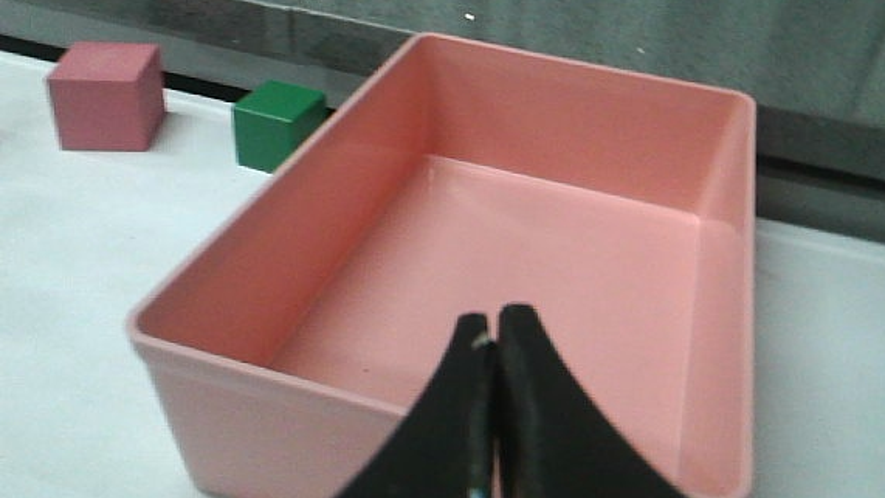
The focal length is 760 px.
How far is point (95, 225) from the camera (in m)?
0.498
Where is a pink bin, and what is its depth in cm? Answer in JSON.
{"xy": [484, 177], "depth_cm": 57.0}
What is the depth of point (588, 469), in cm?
7.2
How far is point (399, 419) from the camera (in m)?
0.265
